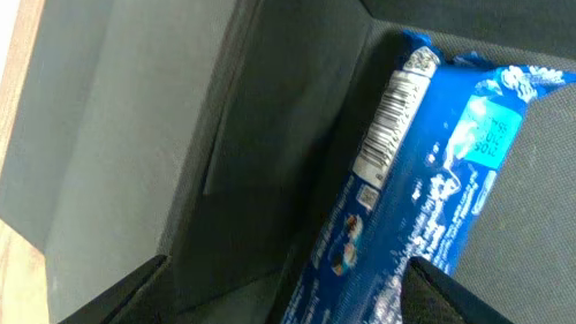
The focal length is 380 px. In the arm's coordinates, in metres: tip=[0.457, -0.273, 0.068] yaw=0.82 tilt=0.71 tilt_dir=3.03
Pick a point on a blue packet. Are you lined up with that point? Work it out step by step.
Blue packet: at (442, 130)
Where the gripper would land if it went straight down: (338, 249)
Offset right in the image ≈ 0.037 m
Offset up in the image ≈ 0.040 m
Image right, in the arm's axes = (cos(yaw), sin(yaw)) = (cos(0.82), sin(0.82)) = (0.682, 0.731)
Image up, in the arm's axes = (-sin(yaw), cos(yaw)) = (-0.731, 0.682)
Move = offset right × image right + offset up × image up = 0.037 × (0.682, 0.731) + 0.040 × (-0.731, 0.682) = (-0.004, 0.054) m
Goal = tip + move = (0.457, -0.273) + (-0.004, 0.054) = (0.453, -0.219) m
Distance to move = √((-0.004)² + 0.054²) = 0.054 m
Lined up (within 0.02 m)? 0.054 ≥ 0.02, so no
